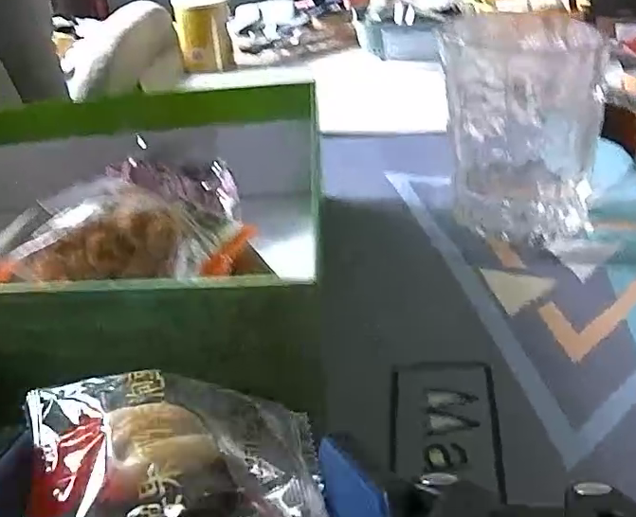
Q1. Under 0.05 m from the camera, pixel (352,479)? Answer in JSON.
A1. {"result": false}

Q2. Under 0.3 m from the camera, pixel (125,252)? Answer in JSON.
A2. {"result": true}

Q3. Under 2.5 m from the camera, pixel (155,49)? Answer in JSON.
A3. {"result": true}

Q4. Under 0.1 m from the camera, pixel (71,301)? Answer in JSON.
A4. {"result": false}

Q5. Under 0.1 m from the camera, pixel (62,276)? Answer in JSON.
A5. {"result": false}

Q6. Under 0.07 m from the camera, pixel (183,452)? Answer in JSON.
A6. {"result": false}

